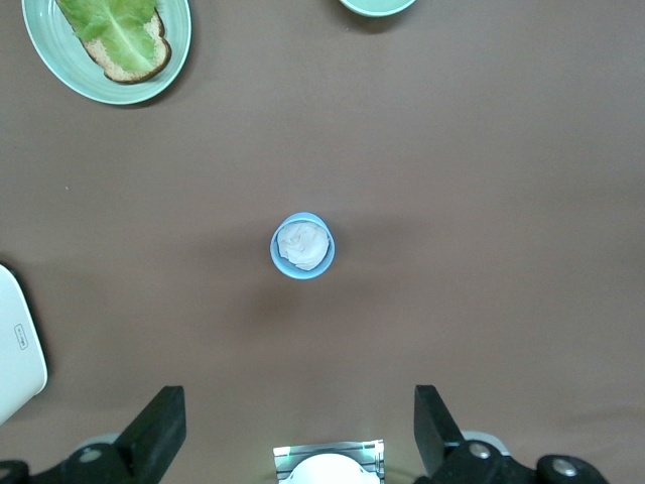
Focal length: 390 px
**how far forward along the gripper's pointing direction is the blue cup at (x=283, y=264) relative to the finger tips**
~13.5 in

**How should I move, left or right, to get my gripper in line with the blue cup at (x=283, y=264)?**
left

